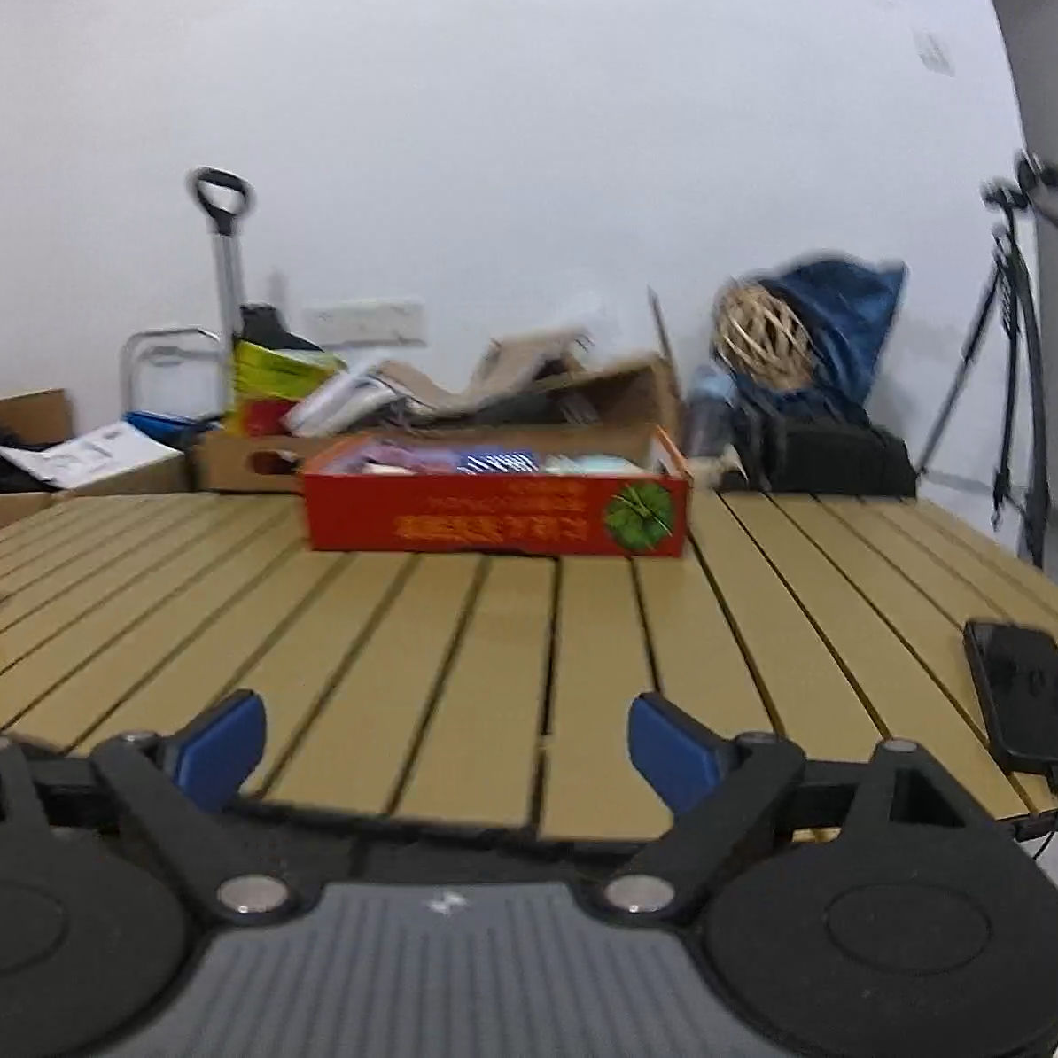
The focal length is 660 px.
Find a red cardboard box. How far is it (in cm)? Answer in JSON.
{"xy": [355, 511], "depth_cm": 55.8}
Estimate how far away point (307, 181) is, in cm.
123.7
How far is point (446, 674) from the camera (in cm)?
37.6
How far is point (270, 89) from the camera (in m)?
1.173
